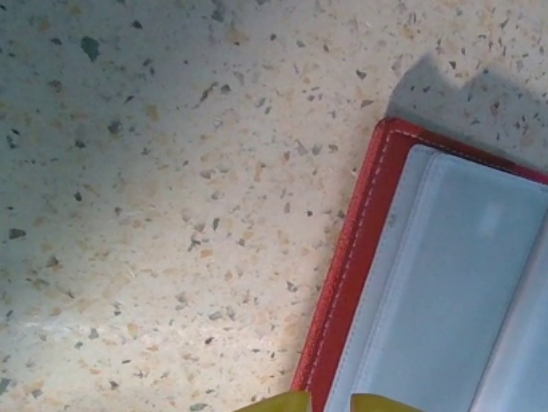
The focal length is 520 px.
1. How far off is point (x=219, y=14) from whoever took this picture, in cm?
11.4
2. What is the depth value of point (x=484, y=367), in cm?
17.4
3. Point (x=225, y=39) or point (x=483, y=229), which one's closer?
point (x=225, y=39)
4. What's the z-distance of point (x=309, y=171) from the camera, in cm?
13.4
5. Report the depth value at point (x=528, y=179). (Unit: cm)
16.0
